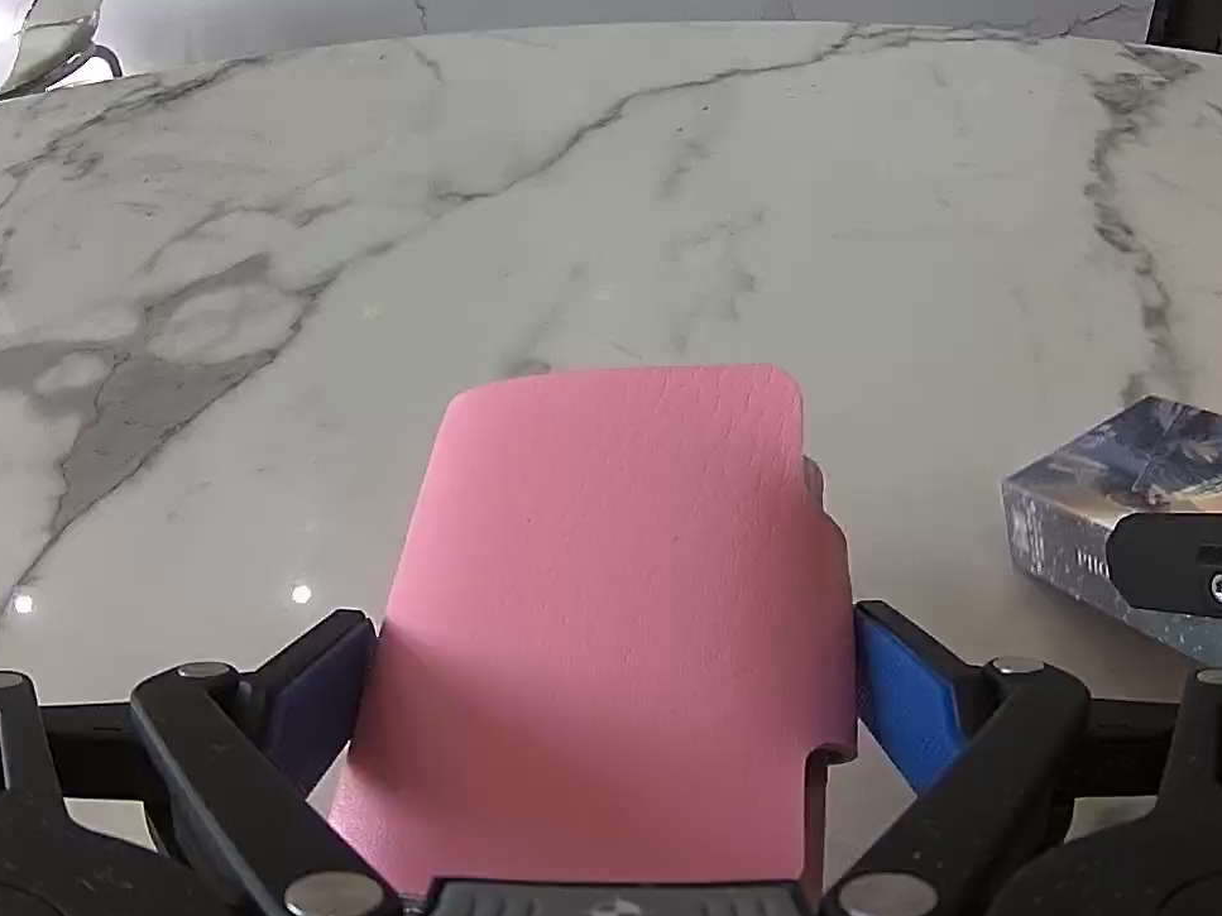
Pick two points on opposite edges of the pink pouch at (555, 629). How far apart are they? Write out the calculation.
Actual size ≈ 7.1 cm
Edges: (380, 634), (850, 623)
Size in the image = √((850 − 380)² + (634 − 623)²) = 470 px
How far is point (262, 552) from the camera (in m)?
0.23
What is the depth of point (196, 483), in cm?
24.7
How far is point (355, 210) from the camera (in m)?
0.35
